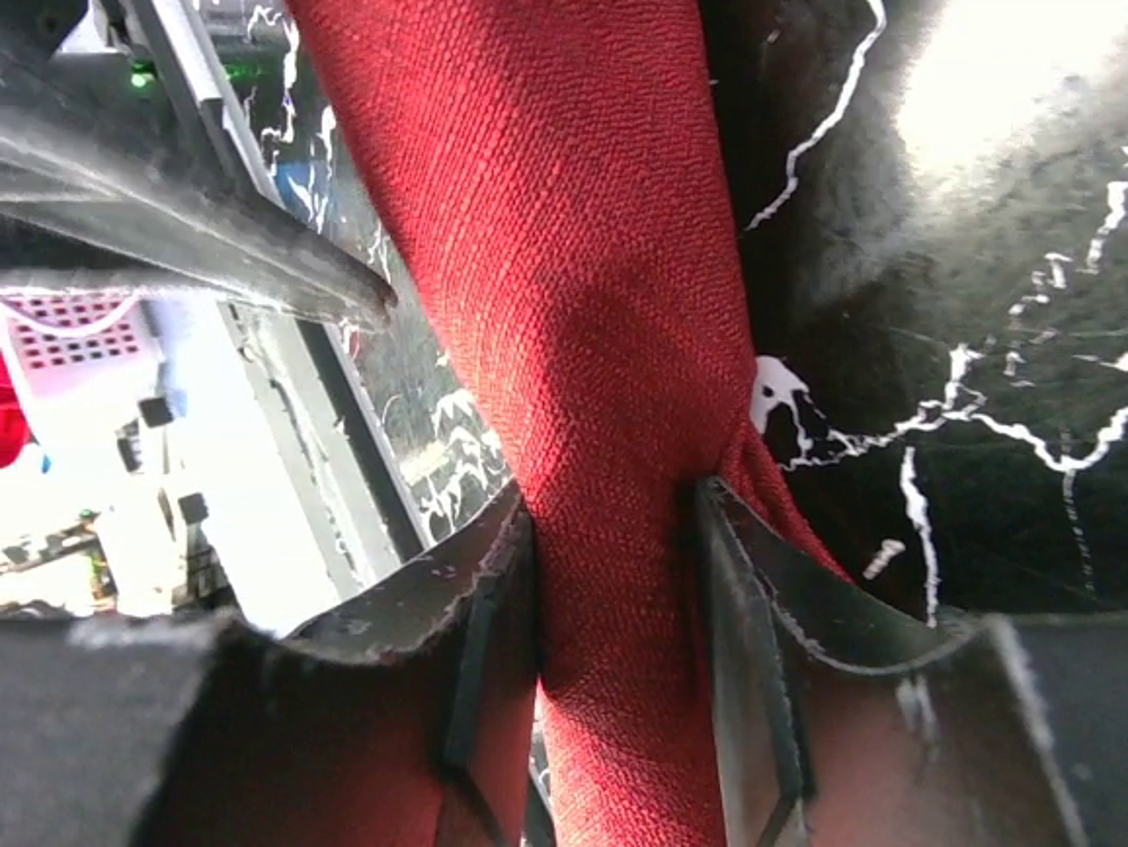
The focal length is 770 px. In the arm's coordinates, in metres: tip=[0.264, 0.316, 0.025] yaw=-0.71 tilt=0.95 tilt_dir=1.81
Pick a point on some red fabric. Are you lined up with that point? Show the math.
Red fabric: at (510, 57)
Going straight down, the gripper lands at: (687, 458)
Error right in the picture ≈ 0.008 m (measured in the arm's xy plane; from this camera angle, the point appears left of the landing spot)
Error up in the picture ≈ 0.077 m
Picture right, in the arm's axes = (cos(yaw), sin(yaw)) = (cos(-0.71), sin(-0.71)) = (0.758, -0.652)
Picture up, in the arm's axes = (-sin(yaw), cos(yaw)) = (0.652, 0.758)
Move = error right · picture right + error up · picture up = 0.008 · (0.758, -0.652) + 0.077 · (0.652, 0.758) = (0.056, 0.053) m
Target = tip + move = (0.264, 0.316) + (0.056, 0.053) = (0.320, 0.369) m
Length of the move = √(0.056² + 0.053²) = 0.077 m
Lined up (within 0.02 m)? 0.077 ≥ 0.02, so no
